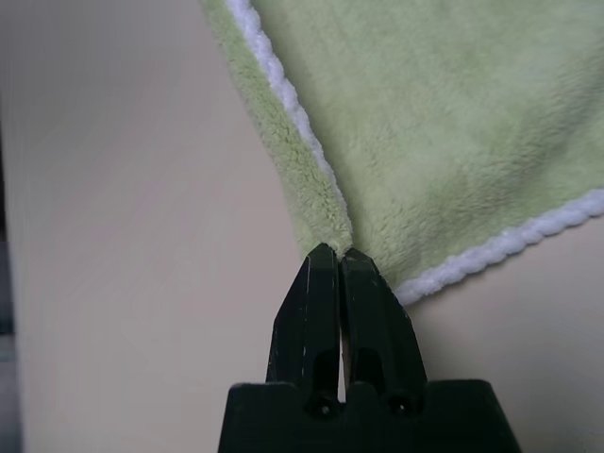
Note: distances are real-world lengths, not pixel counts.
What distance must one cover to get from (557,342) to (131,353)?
0.172 m

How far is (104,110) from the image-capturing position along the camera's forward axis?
7.62 inches

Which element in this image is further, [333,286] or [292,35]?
[292,35]

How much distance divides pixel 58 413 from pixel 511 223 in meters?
0.203

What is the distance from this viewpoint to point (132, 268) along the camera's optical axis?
17.0 centimetres

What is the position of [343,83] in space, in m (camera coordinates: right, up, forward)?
(0.020, 0.062, 0.160)

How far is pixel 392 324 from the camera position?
0.289 ft

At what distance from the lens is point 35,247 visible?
17.9 cm

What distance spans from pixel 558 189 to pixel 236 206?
132 mm

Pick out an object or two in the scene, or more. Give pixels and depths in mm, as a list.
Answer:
- towel [444, 123]: 148 mm

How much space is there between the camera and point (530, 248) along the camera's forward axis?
146mm

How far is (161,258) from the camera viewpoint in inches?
6.65

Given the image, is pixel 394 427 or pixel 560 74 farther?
pixel 560 74

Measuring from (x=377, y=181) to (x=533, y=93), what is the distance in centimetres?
7.0

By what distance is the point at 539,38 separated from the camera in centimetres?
15.2

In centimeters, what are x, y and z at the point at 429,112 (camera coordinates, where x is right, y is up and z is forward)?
(5.4, 4.7, 15.1)

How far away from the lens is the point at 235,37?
15.4 cm

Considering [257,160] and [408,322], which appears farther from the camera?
[257,160]
